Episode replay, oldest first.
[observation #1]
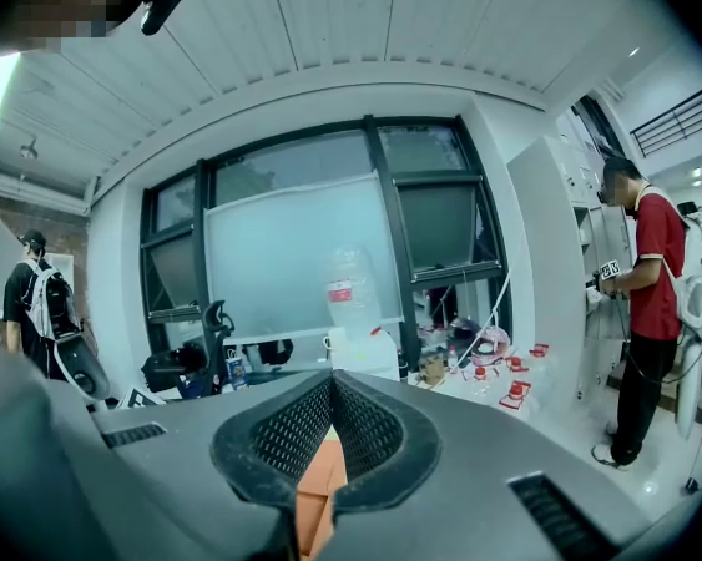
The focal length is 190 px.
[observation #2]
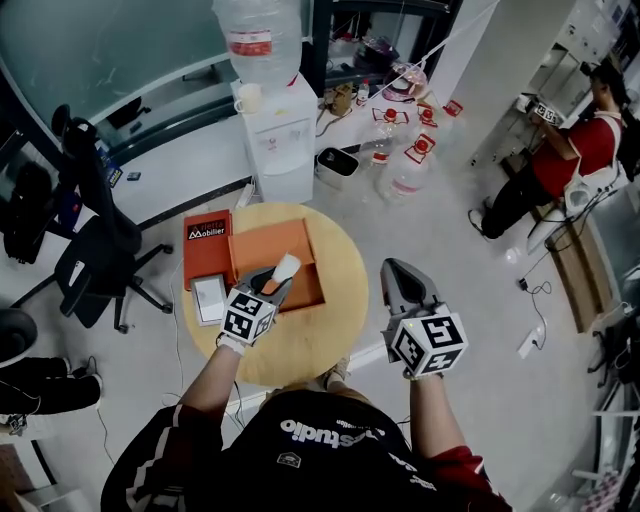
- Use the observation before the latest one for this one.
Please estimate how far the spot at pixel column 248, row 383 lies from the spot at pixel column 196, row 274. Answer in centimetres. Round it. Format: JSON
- {"result_cm": 103}
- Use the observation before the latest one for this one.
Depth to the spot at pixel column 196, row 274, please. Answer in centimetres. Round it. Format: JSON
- {"result_cm": 131}
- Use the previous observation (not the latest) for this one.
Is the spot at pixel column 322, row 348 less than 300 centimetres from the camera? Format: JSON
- {"result": true}
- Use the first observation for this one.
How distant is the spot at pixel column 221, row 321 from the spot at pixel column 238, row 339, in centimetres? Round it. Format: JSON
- {"result_cm": 56}
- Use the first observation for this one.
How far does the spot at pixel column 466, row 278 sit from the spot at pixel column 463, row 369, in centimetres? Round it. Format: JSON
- {"result_cm": 68}
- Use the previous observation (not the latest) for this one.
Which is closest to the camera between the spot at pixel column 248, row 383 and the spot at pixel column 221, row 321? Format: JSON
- {"result": "spot at pixel column 221, row 321"}
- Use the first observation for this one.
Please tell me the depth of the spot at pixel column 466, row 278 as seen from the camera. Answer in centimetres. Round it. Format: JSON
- {"result_cm": 137}
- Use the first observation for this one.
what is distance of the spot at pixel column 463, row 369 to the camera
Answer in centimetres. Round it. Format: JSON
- {"result_cm": 120}
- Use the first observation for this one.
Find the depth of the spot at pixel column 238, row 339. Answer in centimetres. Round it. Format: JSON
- {"result_cm": 142}
